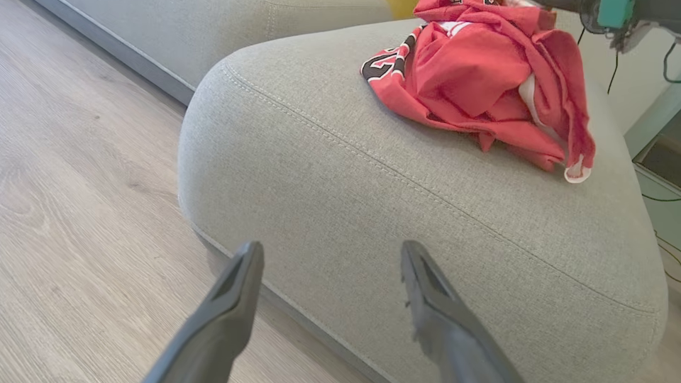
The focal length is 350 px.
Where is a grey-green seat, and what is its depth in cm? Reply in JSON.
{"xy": [386, 200], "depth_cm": 30.9}
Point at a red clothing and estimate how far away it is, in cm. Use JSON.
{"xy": [485, 71], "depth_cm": 28.2}
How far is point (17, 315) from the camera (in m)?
0.430
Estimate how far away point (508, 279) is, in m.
0.287
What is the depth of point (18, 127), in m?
0.660
